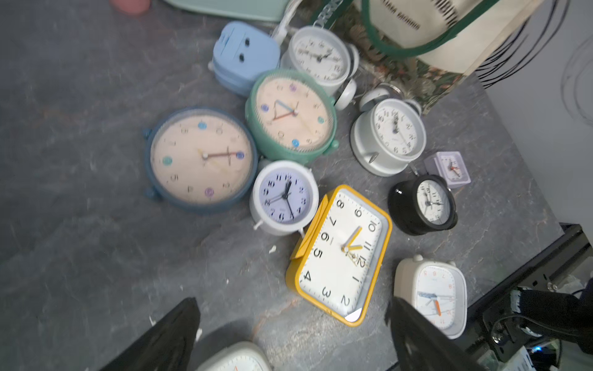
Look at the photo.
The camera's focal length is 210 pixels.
If a cover slid in from the right edge of the image, would the white square alarm clock seen at (443, 164) be hidden before or after the blue alarm clock seen at (200, 159)?

Before

Seen from the camera, in which direction would pushing the blue alarm clock seen at (200, 159) sideways never bring it nearer to the white square alarm clock seen at (443, 164): right or left?

Left

